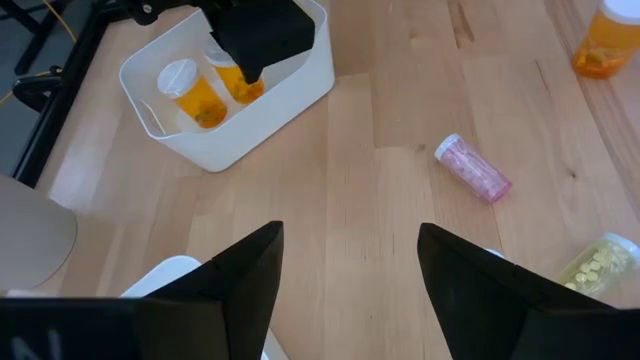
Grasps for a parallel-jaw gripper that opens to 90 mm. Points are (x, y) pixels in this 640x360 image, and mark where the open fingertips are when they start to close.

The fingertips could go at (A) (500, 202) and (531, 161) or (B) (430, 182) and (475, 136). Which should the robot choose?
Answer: B

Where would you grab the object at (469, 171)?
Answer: [[452, 190], [490, 156]]

